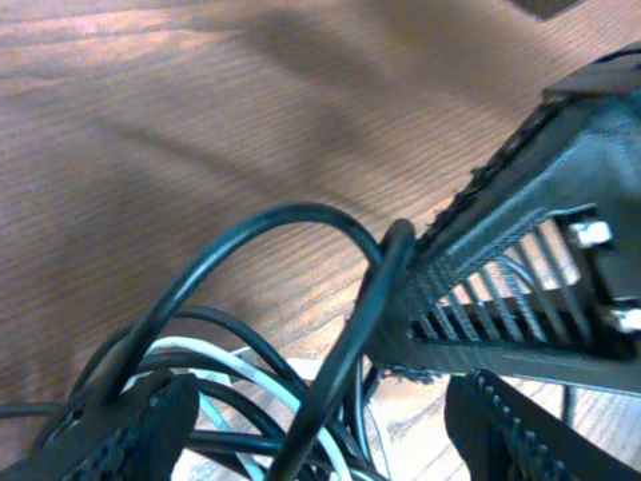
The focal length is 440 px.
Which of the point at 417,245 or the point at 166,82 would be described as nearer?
the point at 417,245

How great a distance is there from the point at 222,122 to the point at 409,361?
172 mm

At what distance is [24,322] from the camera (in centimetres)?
17.7

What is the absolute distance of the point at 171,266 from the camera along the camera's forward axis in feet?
0.668

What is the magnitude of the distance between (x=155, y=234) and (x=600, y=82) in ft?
0.600

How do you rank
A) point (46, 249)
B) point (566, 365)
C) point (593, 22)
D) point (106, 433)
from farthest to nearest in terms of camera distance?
1. point (593, 22)
2. point (46, 249)
3. point (566, 365)
4. point (106, 433)

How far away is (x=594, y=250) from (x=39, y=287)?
19.9 centimetres

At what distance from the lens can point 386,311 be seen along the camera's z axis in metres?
0.108

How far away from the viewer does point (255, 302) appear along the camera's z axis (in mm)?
212

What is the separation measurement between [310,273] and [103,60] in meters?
0.152

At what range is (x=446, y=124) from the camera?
0.290 m

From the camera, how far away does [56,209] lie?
19.4 cm

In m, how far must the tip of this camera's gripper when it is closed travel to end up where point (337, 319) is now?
0.129

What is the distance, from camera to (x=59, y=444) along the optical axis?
6.2 centimetres

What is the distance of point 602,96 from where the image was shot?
0.233ft

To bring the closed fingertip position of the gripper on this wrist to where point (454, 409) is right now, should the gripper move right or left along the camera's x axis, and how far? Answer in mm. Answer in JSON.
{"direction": "right", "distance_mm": 31}

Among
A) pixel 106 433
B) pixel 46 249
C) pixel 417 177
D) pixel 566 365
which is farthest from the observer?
pixel 417 177

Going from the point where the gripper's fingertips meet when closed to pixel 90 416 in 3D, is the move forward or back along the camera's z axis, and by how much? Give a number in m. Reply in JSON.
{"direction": "back", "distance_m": 0.025}

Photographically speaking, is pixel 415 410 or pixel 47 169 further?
pixel 415 410

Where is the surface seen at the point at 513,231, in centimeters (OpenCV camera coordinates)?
(3.8, -0.2, 8.5)

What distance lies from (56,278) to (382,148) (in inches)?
7.32

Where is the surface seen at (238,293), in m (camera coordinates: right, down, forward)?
(-0.040, 0.026, 0.211)

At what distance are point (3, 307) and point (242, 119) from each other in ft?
0.467

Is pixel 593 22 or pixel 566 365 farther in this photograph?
pixel 593 22

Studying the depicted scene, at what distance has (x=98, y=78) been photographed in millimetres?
218

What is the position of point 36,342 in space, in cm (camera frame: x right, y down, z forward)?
(-11.6, 4.2, 17.7)

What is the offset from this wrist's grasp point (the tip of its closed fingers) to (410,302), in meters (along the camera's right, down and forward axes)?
(0.022, -0.019, 0.009)
